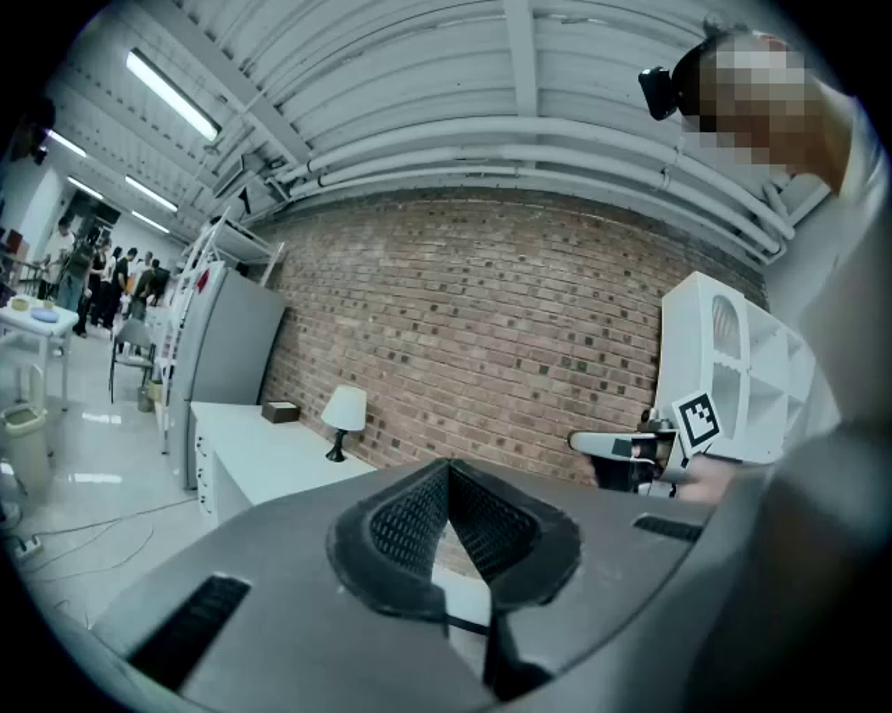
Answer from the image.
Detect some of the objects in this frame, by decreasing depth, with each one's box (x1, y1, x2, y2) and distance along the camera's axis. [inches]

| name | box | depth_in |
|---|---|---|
| brown tissue box | [262, 401, 300, 423] | 39.6 |
| white table lamp | [321, 386, 367, 462] | 34.6 |

